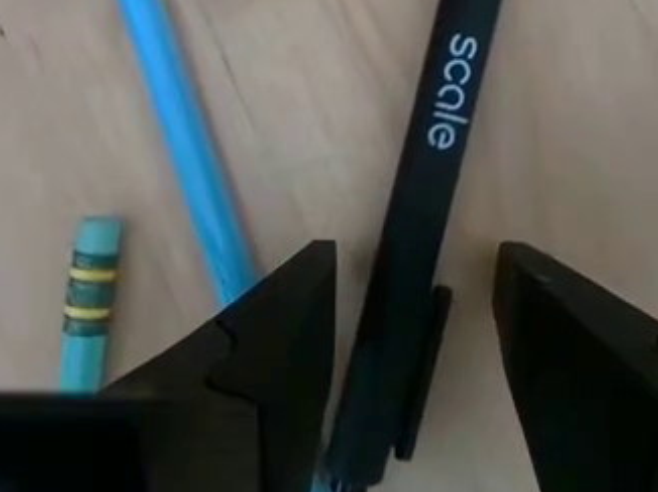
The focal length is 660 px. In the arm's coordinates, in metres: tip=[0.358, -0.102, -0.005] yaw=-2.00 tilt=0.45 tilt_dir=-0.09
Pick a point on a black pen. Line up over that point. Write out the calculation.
Black pen: at (443, 117)
Going straight down, the gripper lands at: (417, 269)
Gap right in the image ≈ 0.005 m
Gap up in the image ≈ 0.025 m
Image right, in the arm's axes = (cos(yaw), sin(yaw)) = (cos(-2.00), sin(-2.00)) = (-0.416, -0.909)
Image up, in the arm's axes = (-sin(yaw), cos(yaw)) = (0.909, -0.416)
Move = gap right · image right + gap up · image up = 0.005 · (-0.416, -0.909) + 0.025 · (0.909, -0.416) = (0.021, -0.015) m
Target = tip + move = (0.358, -0.102) + (0.021, -0.015) = (0.379, -0.117) m
Distance to move = √(0.021² + (-0.015)²) = 0.026 m
Lined up before the move (within 0.02 m)? 0.026 ≥ 0.02, so no
